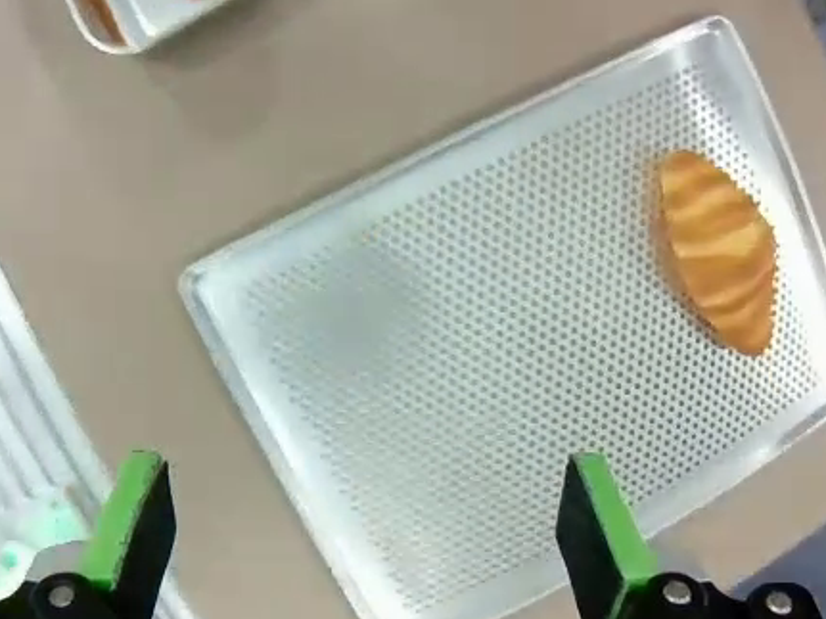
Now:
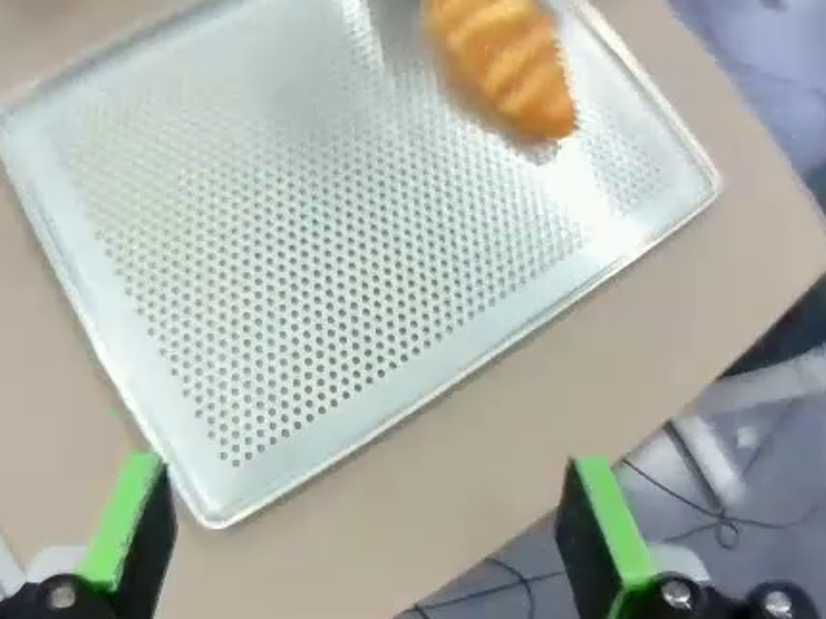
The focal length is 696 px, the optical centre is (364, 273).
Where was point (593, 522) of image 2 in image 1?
on the gripper
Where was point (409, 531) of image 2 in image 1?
out of view
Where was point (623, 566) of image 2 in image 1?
on the gripper
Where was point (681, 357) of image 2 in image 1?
[780, 528]
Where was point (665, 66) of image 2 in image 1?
out of view
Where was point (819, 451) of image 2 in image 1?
out of view
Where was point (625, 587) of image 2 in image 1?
on the gripper
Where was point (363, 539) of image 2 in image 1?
out of view
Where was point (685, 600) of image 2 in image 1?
on the gripper
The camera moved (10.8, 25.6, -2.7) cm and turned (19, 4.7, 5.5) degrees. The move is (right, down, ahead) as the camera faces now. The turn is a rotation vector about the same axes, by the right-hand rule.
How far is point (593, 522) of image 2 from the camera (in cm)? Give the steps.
In image 1: it moves with the camera, so can't triangulate
Depth by eye ~ 11.3 cm
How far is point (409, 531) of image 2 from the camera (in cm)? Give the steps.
In image 1: out of view, so can't triangulate
Depth by eye ~ 37.9 cm
